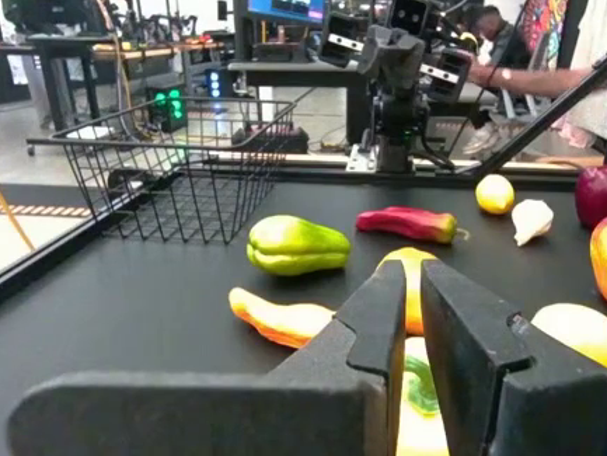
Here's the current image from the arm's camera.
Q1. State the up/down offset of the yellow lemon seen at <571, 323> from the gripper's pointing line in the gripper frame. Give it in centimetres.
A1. down: 13.1 centimetres

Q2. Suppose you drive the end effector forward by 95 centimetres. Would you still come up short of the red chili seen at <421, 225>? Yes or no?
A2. no

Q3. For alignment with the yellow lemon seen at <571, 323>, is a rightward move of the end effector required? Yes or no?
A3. yes

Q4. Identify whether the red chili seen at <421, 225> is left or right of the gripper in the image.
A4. right

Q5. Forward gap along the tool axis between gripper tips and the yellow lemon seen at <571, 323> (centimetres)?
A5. 18.0 centimetres

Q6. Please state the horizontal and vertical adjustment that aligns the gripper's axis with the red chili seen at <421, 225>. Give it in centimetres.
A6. right: 4.8 centimetres; down: 14.7 centimetres

